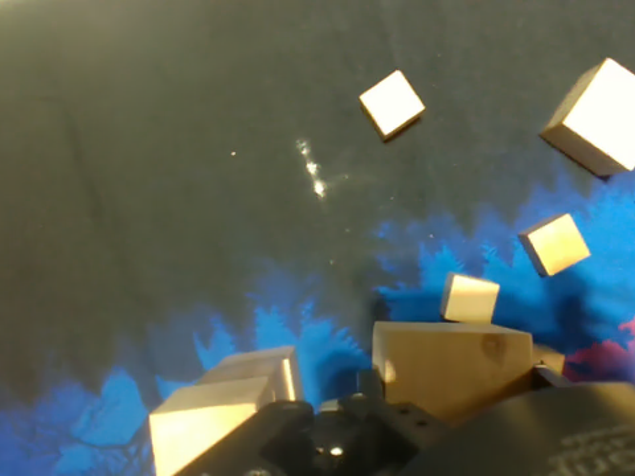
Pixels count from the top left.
camera-to-spot at pixel <117, 298> distance: 0.425 m
the spot at pixel <486, 131> z distance from camera: 0.405 m
lens-to-spot at pixel <449, 134> distance: 0.407 m
sensor-to-spot at pixel <274, 33> distance: 0.413 m
distance from camera to the spot at pixel <306, 311>: 0.417 m
